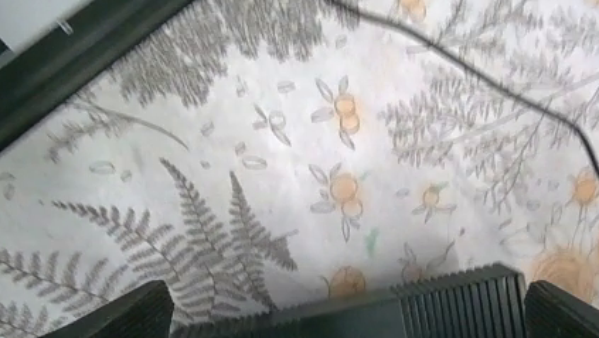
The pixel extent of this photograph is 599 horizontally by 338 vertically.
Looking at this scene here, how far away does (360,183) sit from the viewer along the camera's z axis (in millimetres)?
273

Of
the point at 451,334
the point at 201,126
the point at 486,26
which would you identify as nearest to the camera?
the point at 451,334

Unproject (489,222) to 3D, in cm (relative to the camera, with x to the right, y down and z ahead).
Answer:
(9.2, 2.6, 28.8)

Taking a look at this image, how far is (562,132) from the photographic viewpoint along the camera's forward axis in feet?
0.989

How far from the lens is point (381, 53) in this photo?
27.9cm

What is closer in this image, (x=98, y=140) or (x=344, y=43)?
(x=98, y=140)

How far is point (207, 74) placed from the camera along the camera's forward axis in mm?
259

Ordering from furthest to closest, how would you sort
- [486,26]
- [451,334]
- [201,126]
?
[486,26] → [201,126] → [451,334]

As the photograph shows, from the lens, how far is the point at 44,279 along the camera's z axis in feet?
0.785

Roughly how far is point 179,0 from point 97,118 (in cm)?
5.9

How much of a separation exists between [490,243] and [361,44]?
0.371 ft

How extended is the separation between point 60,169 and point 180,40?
0.069m

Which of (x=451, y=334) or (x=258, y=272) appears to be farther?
(x=258, y=272)

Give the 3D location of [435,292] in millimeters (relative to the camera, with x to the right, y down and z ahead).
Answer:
(54, 49, 237)

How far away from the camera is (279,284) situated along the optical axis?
26.1 cm

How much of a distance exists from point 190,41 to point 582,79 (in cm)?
19.7

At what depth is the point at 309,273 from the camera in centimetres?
26.5

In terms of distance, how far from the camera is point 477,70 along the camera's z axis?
0.954ft

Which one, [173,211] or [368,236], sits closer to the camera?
[173,211]

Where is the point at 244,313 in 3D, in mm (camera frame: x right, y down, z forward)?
(-23, 61, 257)

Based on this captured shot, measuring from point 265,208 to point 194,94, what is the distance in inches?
2.18

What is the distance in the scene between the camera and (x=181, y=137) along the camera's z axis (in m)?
0.255
